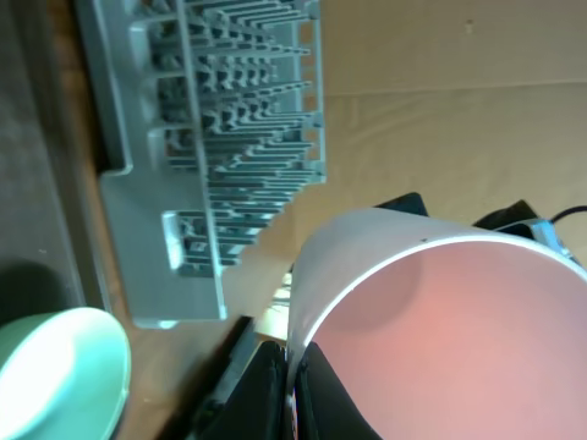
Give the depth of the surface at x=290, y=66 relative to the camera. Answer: Approx. 731 mm
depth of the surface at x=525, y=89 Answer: Approx. 741 mm
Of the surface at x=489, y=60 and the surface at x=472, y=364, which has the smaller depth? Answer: The surface at x=472, y=364
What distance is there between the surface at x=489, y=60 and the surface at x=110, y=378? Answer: Approx. 788 mm
